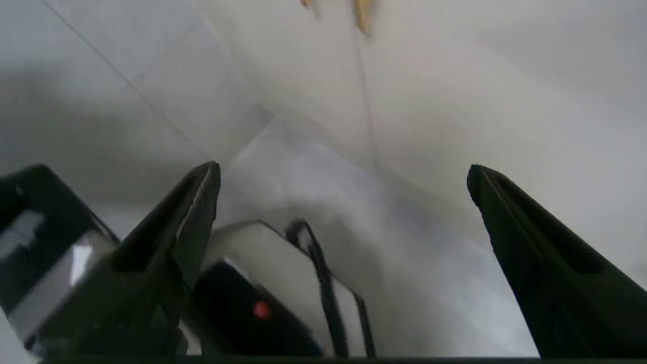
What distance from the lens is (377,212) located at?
2.820ft

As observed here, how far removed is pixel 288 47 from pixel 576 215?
437mm

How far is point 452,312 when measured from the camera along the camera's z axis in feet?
2.311

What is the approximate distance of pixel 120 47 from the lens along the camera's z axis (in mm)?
610

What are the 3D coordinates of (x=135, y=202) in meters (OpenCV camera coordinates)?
(-0.471, 0.054, 0.830)

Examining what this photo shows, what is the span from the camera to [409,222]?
823 mm

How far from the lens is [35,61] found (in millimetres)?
537

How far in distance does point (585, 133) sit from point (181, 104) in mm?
746

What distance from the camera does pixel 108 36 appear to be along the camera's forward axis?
58.8 centimetres

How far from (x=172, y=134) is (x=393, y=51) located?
0.619 m

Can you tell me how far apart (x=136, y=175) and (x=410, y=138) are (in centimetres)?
65.4

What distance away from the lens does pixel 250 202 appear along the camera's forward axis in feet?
3.197

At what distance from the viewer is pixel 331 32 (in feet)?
1.345

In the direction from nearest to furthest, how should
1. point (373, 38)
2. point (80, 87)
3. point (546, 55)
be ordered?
point (546, 55) → point (373, 38) → point (80, 87)

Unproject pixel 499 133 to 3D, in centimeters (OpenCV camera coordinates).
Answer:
(18.0, -4.8, 33.5)

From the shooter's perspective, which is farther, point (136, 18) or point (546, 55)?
point (136, 18)

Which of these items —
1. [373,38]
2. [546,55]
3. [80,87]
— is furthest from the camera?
[80,87]

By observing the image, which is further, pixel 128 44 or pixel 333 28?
pixel 128 44

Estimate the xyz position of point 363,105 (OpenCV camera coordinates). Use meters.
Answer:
(0.061, -0.113, 0.492)

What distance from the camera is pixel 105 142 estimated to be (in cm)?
68.7

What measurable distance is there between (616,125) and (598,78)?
0.044m

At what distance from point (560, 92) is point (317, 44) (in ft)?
0.974

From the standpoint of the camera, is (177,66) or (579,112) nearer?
(579,112)
